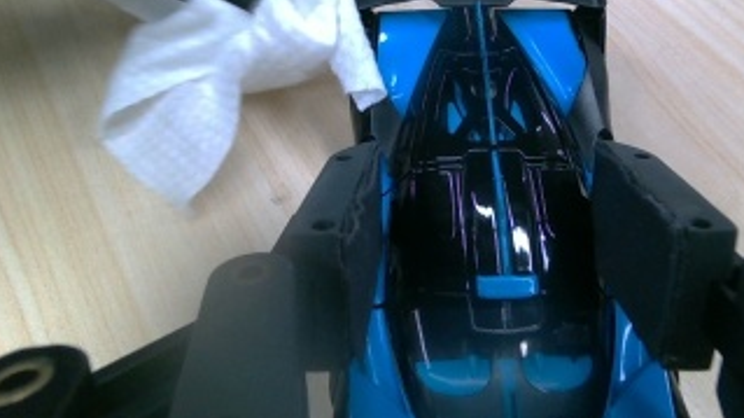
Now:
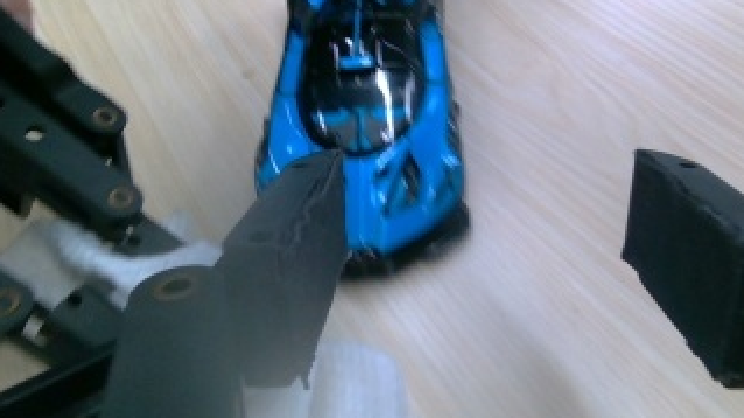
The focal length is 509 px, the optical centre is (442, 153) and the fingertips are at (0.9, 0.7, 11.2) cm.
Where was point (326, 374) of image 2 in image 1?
out of view
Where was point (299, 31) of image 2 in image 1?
[384, 165]
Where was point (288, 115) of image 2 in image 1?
[370, 358]
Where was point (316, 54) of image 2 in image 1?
[420, 235]
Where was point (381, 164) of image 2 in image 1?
out of view
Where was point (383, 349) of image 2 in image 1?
out of view
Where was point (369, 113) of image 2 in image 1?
[526, 379]
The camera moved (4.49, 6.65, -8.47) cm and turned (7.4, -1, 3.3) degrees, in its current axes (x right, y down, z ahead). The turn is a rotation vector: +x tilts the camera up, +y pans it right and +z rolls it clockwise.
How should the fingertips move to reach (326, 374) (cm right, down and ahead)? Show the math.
In image 1: out of view, so can't triangulate
Depth ≈ 14.1 cm
Right of the camera = (x − centre x) × depth ÷ focal length = (326 − 442) × 14.1 ÷ 509 = -3.2 cm
Down from the camera = (y − centre y) × depth ÷ focal length = (374 − 153) × 14.1 ÷ 509 = 6.1 cm
From the fingertips = (right, down, depth) − fingertips = (-3.2, 6.1, 14.1) − (0.9, 0.7, 11.2) = (-4.1, 5.4, 2.9) cm
Between the fingers? no
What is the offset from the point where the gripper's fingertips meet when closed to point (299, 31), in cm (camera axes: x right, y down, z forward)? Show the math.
In image 1: (384, 165)
Lens distortion: small
Corrected for the turn = (384, 165) rotated by (-7.4, 1, -3.3) degrees = (395, 234)
Parallax in y = 234 − 31 = 203 px
Pixels from centre = 234 − 153 = 81 px
Depth = (focal length × move down − pixels from centre × move ahead) ÷ parallax = (509 × 6.65 − 81 × (-8.47)) ÷ 203 = (3384.85 − (-686.07)) ÷ 203 = 4070.92 ÷ 203 = 20.1 cm
Right of the camera = (x − centre x) × depth ÷ focal length = (299 − 442) × 20.1 ÷ 509 = -5.6 cm
Down from the camera = (y − centre y) × depth ÷ focal length = (31 − 153) × 20.1 ÷ 509 = -4.8 cm
From the fingertips = (right, down, depth) − fingertips = (-5.6, -4.8, 20.1) − (0.9, 0.7, 11.2) = (-6.5, -5.5, 8.9) cm
Between the fingers? no
